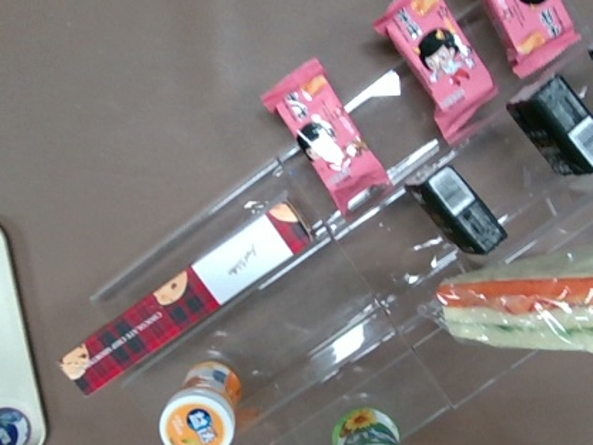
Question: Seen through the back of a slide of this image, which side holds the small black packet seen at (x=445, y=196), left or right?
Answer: left

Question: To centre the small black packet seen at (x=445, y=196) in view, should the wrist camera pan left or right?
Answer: right

